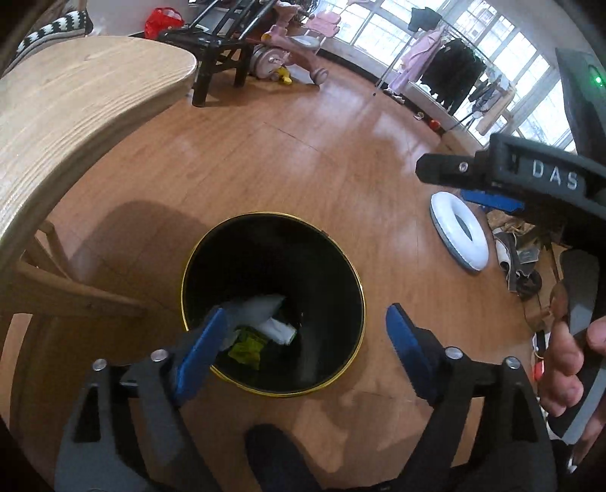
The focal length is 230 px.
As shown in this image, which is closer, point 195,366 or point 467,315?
point 195,366

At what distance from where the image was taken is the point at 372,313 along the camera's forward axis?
24.79 inches

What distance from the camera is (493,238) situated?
4.833ft

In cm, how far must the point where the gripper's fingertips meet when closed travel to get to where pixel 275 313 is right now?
34.8

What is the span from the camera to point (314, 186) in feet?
2.60

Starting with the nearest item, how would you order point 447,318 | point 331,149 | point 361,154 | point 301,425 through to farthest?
1. point 301,425
2. point 447,318
3. point 331,149
4. point 361,154

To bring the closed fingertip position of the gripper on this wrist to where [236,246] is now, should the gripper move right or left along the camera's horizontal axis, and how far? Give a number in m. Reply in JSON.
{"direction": "left", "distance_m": 0.104}

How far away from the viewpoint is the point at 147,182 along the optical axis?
1.739 ft

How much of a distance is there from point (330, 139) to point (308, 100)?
0.40m

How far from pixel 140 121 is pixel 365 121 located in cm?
156.9

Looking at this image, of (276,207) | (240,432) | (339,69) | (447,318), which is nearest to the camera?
(240,432)

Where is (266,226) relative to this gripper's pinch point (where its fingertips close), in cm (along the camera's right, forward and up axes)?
(-5.5, 20.6, 6.1)

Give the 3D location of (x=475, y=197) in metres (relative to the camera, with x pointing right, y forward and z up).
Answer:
(0.144, 0.153, 0.040)

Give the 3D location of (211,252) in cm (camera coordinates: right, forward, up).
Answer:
(-12.6, 30.0, -1.0)

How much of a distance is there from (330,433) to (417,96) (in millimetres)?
3146

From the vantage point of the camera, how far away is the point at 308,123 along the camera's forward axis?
102.0cm

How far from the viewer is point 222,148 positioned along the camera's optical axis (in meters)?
0.71

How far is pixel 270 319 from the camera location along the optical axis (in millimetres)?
422

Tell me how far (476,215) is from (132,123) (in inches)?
78.69

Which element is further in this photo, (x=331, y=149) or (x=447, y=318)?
(x=331, y=149)

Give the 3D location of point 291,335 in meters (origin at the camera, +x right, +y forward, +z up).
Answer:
(-0.025, 0.440, -0.180)

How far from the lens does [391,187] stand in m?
1.03

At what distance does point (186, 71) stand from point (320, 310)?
1.305ft

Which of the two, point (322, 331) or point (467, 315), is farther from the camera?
point (467, 315)

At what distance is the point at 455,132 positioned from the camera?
174.5cm

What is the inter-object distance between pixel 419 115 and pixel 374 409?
9.855 feet

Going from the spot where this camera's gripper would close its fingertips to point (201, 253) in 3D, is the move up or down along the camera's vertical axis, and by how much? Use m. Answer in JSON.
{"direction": "up", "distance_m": 0.024}
